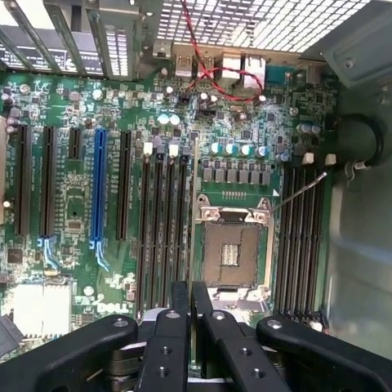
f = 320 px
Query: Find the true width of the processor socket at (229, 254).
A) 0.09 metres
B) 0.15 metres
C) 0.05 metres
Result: C
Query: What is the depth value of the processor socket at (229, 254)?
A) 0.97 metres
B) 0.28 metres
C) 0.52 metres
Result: B
